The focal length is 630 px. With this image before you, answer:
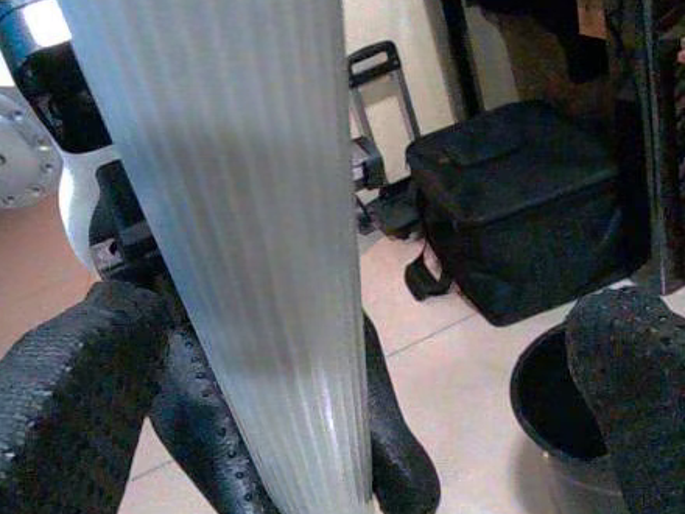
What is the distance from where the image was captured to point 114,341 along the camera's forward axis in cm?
8.1

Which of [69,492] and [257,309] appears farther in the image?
[257,309]

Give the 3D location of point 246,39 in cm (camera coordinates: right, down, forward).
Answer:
(-1.1, -2.5, 7.2)

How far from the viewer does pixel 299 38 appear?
0.073 meters

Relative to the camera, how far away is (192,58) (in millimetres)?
73

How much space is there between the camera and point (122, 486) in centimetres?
8.6

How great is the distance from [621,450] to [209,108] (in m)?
0.072

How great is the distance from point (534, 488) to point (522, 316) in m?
0.359

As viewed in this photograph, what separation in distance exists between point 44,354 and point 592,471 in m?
0.754

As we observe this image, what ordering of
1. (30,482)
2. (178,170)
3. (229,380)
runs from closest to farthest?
(30,482) → (178,170) → (229,380)

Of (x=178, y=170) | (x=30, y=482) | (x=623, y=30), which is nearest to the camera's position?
(x=30, y=482)

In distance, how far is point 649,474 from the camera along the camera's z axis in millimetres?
79

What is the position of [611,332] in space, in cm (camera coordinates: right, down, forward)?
(3.9, 1.1, 9.0)

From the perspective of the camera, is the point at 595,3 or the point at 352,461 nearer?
the point at 352,461

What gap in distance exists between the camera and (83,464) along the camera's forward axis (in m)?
0.072

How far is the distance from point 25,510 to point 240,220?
4.3 cm

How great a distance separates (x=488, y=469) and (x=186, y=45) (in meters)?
1.011

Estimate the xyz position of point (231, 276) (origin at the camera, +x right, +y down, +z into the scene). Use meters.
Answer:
(-0.017, 0.003, 0.094)

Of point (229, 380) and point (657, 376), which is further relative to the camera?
point (229, 380)

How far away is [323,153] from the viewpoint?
0.086 meters

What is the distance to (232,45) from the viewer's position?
0.237 feet

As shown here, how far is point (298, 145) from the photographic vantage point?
0.270ft

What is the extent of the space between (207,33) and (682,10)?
42.48 inches
